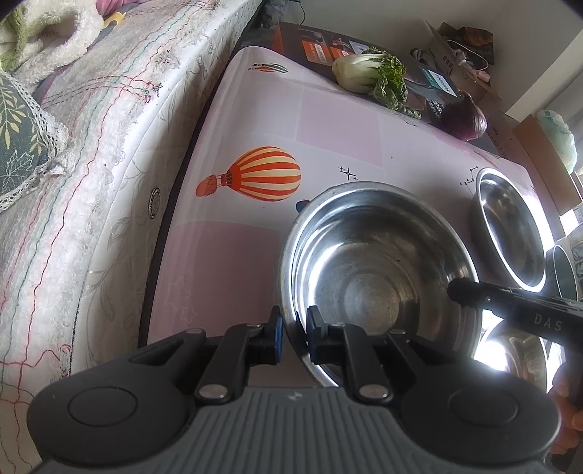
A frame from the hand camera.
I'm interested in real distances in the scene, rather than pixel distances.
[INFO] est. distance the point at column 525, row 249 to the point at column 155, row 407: 16.8 inches
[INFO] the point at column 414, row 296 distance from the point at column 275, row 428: 6.8 inches
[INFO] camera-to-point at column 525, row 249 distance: 11.0 inches
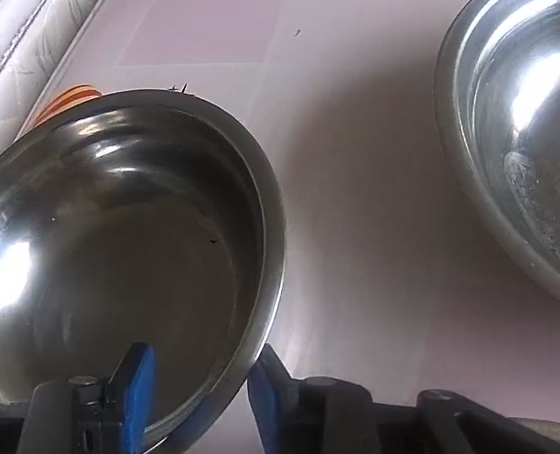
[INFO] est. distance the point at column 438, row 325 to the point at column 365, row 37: 5.9 inches
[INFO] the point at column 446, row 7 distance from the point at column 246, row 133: 6.0 inches
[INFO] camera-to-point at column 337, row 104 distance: 9.6 inches
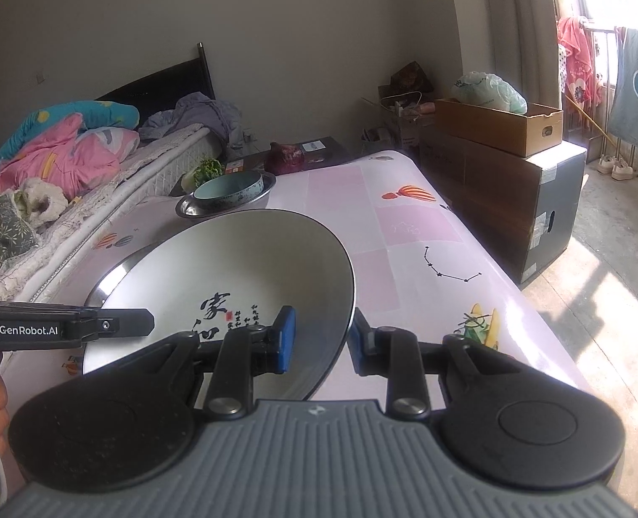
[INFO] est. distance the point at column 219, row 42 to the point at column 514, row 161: 69.9 inches
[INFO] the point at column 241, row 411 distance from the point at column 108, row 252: 22.7 inches
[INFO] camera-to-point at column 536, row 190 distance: 27.4 inches
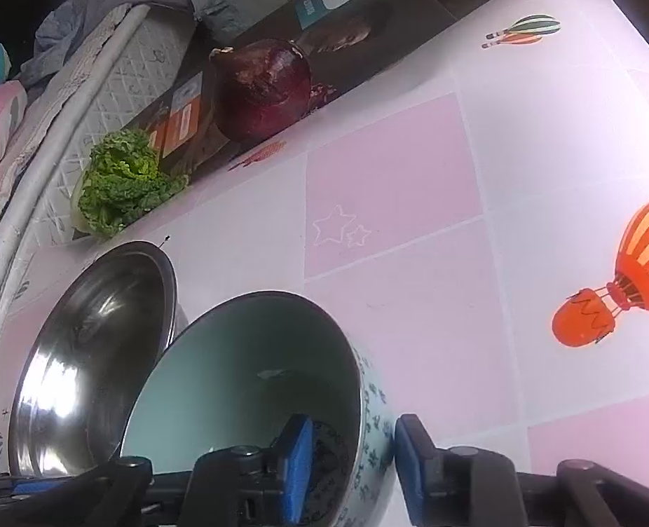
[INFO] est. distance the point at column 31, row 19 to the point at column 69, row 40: 22.2 inches
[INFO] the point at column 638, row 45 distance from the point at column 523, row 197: 6.7 inches
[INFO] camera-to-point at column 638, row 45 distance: 10.8 inches
